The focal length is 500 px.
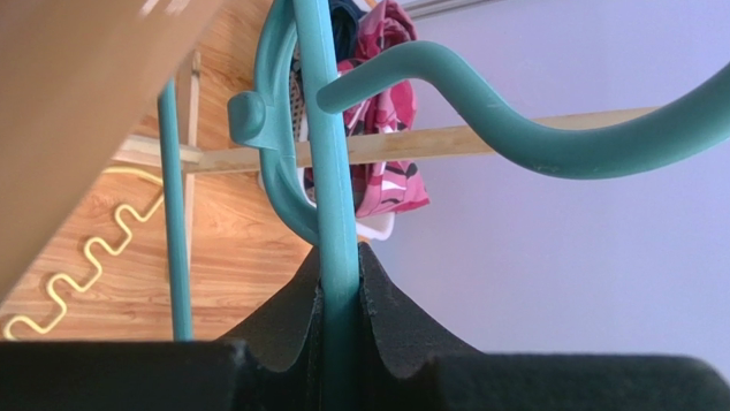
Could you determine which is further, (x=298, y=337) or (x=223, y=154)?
(x=223, y=154)

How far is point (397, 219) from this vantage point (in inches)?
39.70

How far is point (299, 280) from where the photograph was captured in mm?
114

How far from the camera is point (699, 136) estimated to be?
7.8 cm

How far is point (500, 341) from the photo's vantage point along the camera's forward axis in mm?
870

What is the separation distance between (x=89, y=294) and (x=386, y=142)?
12.79 inches

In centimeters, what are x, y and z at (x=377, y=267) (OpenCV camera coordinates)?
(0.3, 1.5, 12.5)

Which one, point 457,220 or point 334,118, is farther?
point 457,220

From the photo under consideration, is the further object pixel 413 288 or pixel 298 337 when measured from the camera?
pixel 413 288

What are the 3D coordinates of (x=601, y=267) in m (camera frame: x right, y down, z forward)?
(0.382, 0.100, 0.819)

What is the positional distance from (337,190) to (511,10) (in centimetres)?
99.7

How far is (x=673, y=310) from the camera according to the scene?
762 millimetres

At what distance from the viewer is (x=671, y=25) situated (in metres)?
0.84

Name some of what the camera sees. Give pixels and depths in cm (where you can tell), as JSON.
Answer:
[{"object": "blurred wooden beam", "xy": [21, 141], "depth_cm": 5.4}, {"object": "teal plastic hanger", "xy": [324, 141]}]

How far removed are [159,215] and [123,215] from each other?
0.147 feet

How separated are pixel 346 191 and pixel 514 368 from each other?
0.08 m

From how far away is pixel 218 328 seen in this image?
2.040ft

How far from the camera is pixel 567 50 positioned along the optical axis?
0.92m
